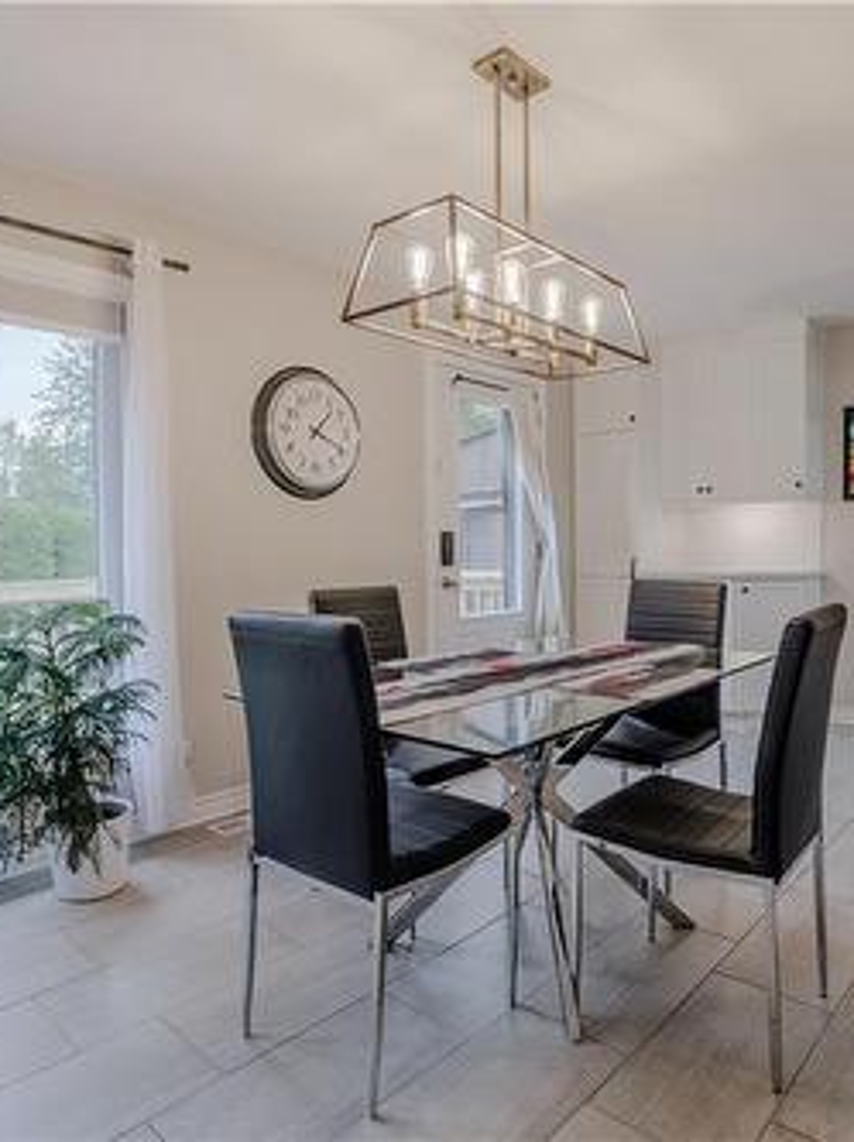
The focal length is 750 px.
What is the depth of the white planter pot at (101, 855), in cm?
249.6
